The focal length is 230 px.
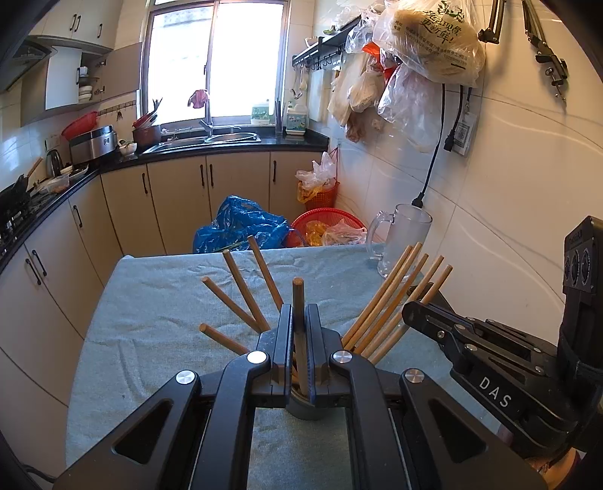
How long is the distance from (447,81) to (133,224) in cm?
169.4

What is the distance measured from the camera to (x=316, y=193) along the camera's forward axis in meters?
1.153

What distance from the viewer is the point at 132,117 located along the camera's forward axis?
1.213 meters

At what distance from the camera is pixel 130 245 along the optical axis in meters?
1.304

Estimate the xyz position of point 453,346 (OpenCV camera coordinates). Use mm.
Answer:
(86, 53, 101)

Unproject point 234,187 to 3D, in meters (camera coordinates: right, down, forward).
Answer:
(-0.381, -0.376, 1.290)

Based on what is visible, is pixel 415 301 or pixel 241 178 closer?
pixel 415 301

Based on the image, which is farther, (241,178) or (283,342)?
(241,178)

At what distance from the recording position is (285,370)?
73mm

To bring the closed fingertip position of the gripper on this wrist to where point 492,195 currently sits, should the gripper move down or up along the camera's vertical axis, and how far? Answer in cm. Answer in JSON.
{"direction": "up", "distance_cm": 16.3}

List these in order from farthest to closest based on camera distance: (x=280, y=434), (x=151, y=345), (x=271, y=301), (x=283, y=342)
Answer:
(x=271, y=301)
(x=151, y=345)
(x=280, y=434)
(x=283, y=342)

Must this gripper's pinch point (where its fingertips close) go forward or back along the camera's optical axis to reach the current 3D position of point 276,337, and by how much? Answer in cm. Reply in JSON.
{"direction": "back", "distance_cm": 4.1}

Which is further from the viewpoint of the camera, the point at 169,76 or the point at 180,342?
the point at 169,76

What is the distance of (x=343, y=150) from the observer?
1090mm

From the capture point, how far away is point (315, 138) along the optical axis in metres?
1.425

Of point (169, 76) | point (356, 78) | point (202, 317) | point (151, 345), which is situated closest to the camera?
point (151, 345)

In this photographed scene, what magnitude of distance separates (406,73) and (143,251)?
5.682ft

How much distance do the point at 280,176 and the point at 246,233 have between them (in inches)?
27.66

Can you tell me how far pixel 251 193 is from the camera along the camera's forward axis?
1338mm

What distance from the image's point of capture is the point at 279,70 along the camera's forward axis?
1.396 meters

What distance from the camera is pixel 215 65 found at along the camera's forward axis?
126.7cm

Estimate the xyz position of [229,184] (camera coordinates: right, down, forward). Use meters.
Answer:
(-0.411, -0.387, 1.273)

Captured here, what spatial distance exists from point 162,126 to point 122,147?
1.586 feet

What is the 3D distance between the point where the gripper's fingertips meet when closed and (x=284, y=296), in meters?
0.286

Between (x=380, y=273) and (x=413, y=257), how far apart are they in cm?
30.3

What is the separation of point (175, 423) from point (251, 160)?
1334mm

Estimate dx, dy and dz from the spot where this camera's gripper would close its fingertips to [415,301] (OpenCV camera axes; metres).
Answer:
(0.084, 0.002, 0.019)
